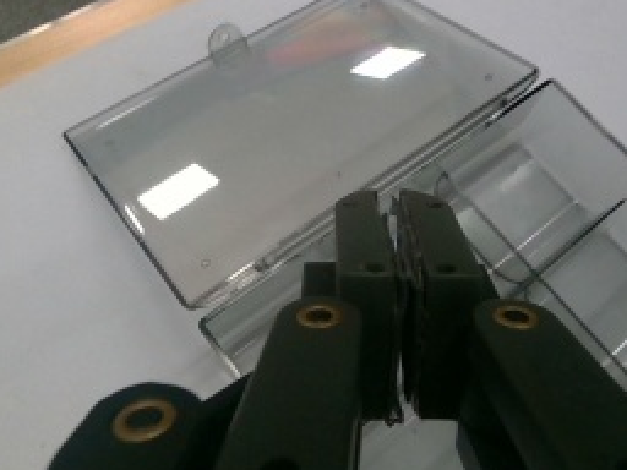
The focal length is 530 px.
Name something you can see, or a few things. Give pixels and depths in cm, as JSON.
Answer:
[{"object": "box", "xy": [618, 263], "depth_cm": 24.5}]

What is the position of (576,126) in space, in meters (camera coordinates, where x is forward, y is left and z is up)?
(0.232, -0.119, 0.049)

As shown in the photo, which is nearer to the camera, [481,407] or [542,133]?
[481,407]

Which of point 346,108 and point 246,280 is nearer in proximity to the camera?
point 246,280

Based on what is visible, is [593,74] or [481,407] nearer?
[481,407]

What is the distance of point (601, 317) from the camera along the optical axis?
0.235 metres

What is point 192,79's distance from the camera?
0.277m

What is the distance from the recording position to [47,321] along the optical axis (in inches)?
9.01

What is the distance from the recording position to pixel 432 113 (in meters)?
0.262

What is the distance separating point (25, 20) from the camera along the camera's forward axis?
1.108 meters

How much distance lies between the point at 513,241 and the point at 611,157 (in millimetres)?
56

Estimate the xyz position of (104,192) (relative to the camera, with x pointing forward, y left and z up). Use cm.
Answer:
(25.2, 9.5, 1.9)

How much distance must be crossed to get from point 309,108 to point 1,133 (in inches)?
5.82

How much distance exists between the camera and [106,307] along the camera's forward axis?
0.232 m

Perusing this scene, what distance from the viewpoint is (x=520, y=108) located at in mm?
237

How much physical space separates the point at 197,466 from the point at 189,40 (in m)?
0.271

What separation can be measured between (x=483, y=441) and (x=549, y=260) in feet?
0.622

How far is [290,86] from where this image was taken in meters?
0.277
